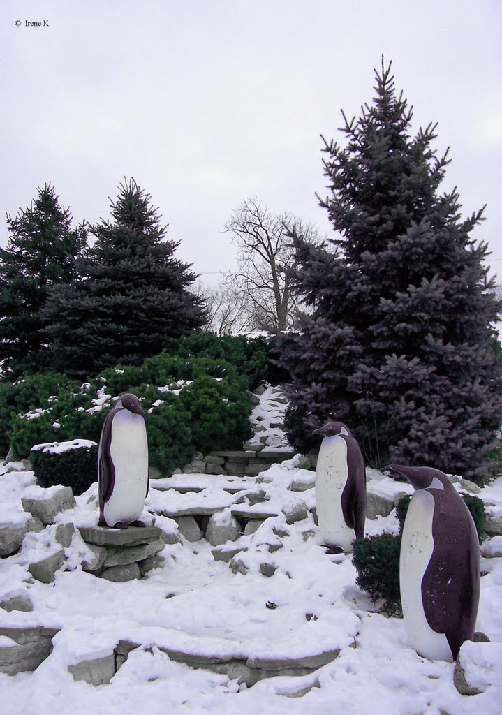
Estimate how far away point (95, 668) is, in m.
3.15
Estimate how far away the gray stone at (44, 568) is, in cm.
429.7
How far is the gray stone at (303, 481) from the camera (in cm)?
584.8
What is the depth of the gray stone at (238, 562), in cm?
469.9
